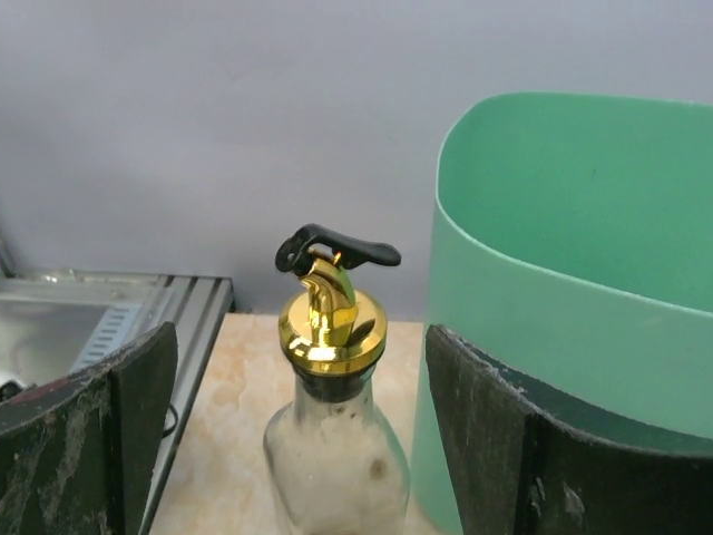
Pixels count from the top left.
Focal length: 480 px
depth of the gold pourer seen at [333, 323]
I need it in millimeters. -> Roughly 148 mm
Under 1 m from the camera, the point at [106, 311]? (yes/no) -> Yes
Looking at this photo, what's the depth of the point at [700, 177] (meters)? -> Roughly 0.33 m
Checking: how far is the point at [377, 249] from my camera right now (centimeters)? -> Roughly 14 cm
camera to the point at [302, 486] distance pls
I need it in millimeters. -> Roughly 180 mm
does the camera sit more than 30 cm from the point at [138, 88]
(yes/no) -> Yes
